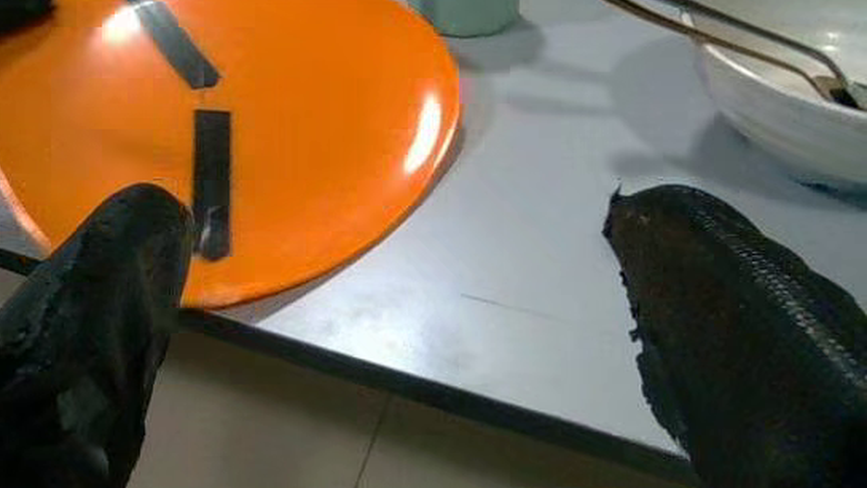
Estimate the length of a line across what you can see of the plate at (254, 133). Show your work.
Actual size: about 20.6 cm
Endpoints: (11, 36), (420, 199)
Size in pixels = sqrt((420 - 11)^2 + (199 - 36)^2) = 440 px
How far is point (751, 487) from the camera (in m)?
0.067
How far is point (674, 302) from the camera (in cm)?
8.1
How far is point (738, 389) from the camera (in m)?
0.069
